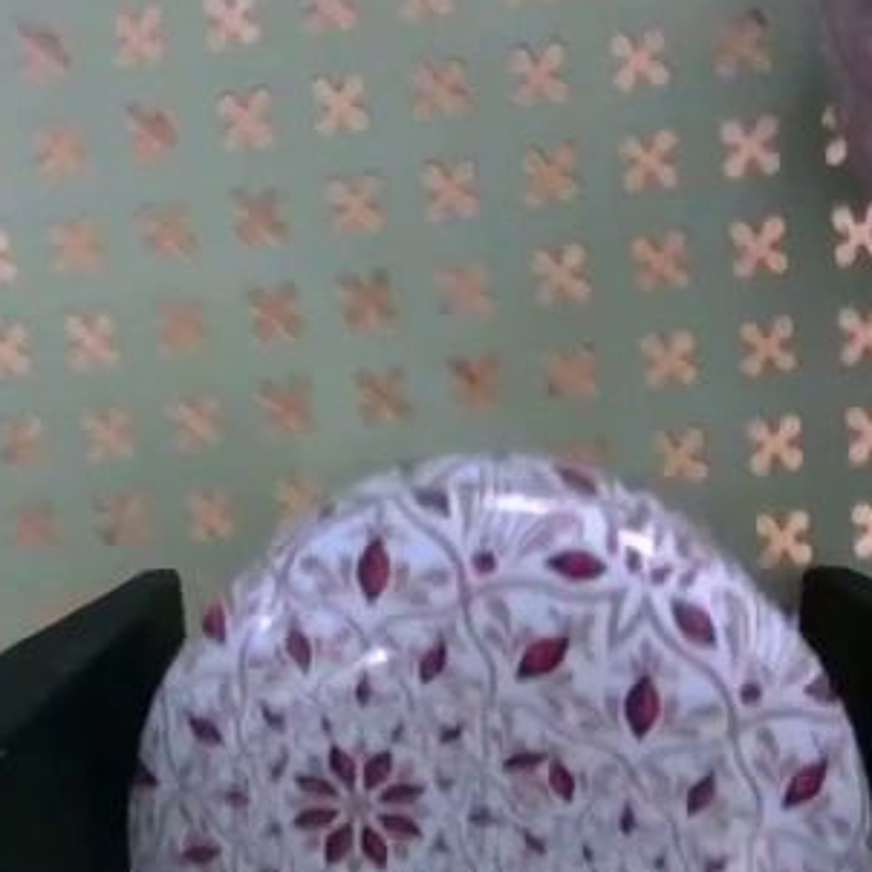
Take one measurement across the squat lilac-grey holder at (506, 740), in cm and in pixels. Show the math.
Actual size ≈ 5.6 cm
Edge pixels: (148, 718), (847, 718)
Apparent size = 847 − 148 = 699 px
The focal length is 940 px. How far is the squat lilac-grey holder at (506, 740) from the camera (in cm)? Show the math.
Depth = focal length × actual size / apparent size = 940 × 5.6 / 699 = 7.5 cm
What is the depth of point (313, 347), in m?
0.108
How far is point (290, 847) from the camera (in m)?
0.073
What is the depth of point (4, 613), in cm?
11.6
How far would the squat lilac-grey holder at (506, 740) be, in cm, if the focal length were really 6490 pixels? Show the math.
Depth = focal length × actual size / apparent size = 6490 × 5.6 / 699 = 52.0 cm
